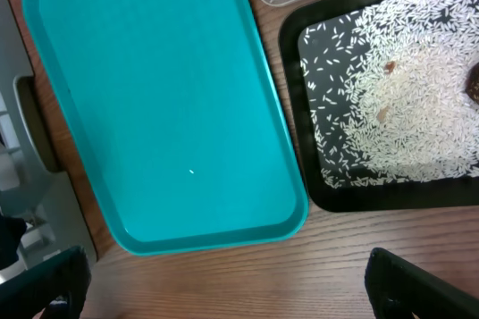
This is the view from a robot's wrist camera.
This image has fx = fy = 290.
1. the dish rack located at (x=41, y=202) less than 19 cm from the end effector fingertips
no
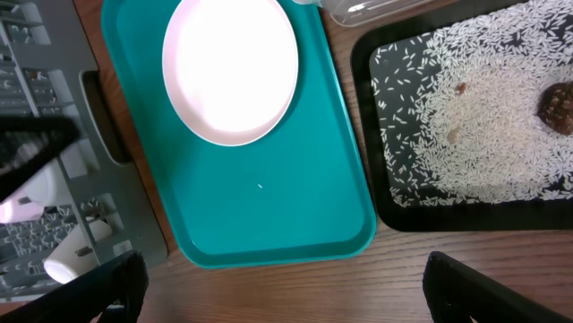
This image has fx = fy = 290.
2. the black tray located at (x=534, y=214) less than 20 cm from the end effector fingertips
no
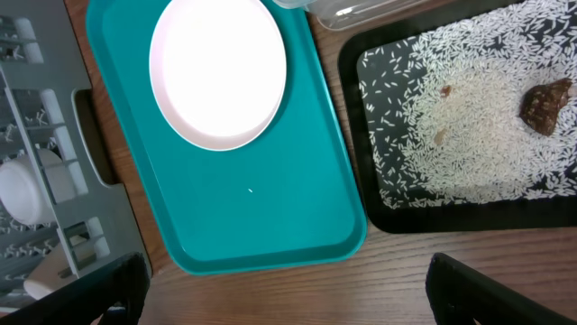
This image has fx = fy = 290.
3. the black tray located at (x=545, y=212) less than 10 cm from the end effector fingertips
no
